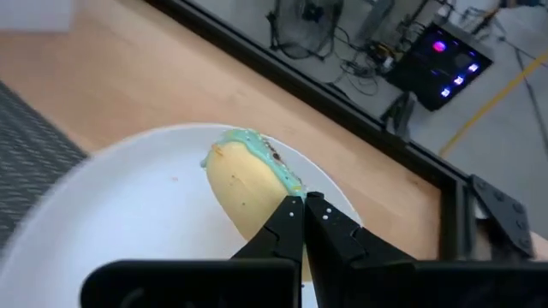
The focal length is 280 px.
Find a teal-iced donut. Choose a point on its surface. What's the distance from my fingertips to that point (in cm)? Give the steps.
Where the fingertips would meet: pixel (302, 203), depth ≈ 10.9 cm
Teal-iced donut: pixel (248, 185), depth ≈ 11.1 cm
Forward = object depth - fingertip depth = 11.1 - 10.9 = 0.2 cm
Right of the fingertips ≈ -2.1 cm
Down from the fingertips ≈ -0.7 cm
Straight-line distance = √(forward² + right² + down²) = √(0.2² + (-2.1)² + (-0.7)²) = 2.2 cm
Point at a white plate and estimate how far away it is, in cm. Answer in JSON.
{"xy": [102, 223], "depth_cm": 14.9}
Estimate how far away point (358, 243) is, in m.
0.066
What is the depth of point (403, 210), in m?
0.253
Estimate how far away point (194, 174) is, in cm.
18.5
